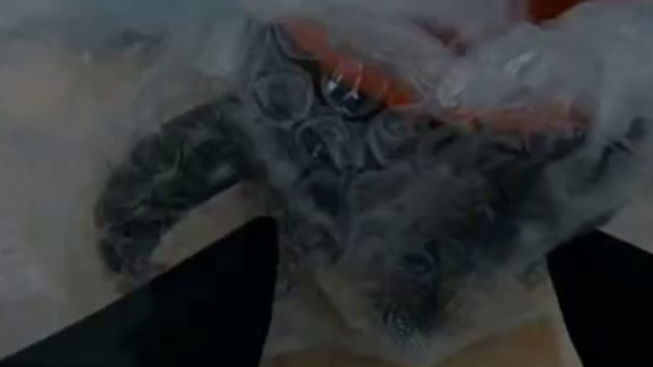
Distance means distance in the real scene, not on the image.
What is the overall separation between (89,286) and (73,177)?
4.7 cm

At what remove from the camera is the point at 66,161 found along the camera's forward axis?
0.220 metres

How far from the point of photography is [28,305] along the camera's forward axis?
186 millimetres

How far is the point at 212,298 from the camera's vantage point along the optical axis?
75mm

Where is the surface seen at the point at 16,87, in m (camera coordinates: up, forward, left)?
(0.041, 0.242, 0.131)

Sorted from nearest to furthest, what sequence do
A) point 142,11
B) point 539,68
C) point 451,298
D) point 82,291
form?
point 539,68
point 451,298
point 82,291
point 142,11

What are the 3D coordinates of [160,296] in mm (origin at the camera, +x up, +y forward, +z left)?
(-14, 75, 21)

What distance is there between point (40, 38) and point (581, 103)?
25.3 cm

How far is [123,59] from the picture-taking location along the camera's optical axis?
25.5 cm

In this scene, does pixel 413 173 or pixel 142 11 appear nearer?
pixel 413 173

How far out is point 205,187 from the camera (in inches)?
4.08

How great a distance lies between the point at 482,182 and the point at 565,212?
17 mm

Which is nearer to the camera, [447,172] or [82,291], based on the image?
[447,172]

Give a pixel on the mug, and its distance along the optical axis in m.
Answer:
(373, 175), 0.092 m

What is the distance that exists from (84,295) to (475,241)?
0.140 meters

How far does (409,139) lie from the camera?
86 mm

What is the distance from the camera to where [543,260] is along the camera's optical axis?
0.105 metres

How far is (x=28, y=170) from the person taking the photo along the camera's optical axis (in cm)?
21.7
